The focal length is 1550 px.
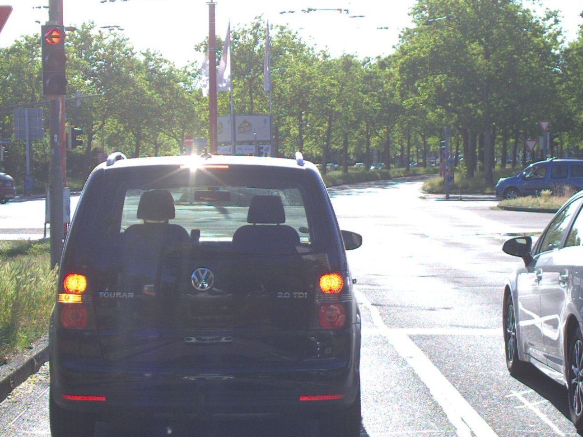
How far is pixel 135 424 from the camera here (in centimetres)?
853

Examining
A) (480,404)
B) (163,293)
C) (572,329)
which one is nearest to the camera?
(163,293)

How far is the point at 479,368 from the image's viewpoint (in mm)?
12481

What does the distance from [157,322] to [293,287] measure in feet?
2.37

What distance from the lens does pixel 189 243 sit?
9.81 metres

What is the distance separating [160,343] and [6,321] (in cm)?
530

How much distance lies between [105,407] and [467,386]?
12.9 feet

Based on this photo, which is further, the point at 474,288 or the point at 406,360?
the point at 474,288

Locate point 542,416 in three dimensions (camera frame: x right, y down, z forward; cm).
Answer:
(159, 125, 989)

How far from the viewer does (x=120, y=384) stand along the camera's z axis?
796 centimetres

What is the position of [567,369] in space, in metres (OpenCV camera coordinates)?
(1.77, 0.96, 9.99)

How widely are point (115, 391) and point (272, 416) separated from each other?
2.67 feet

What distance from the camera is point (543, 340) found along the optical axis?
1063 centimetres

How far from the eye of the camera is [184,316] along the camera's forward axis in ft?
26.5

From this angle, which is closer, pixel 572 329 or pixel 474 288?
pixel 572 329

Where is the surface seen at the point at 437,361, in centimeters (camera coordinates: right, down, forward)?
(120, 117, 1274)

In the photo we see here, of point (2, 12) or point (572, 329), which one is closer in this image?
point (572, 329)

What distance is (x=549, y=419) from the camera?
9840 mm

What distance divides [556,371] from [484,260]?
1827 centimetres

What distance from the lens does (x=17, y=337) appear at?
1270cm

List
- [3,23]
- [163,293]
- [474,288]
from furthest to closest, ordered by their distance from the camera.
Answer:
1. [474,288]
2. [3,23]
3. [163,293]

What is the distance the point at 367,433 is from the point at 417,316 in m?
8.43

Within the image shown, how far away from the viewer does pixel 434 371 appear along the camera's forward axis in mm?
12067
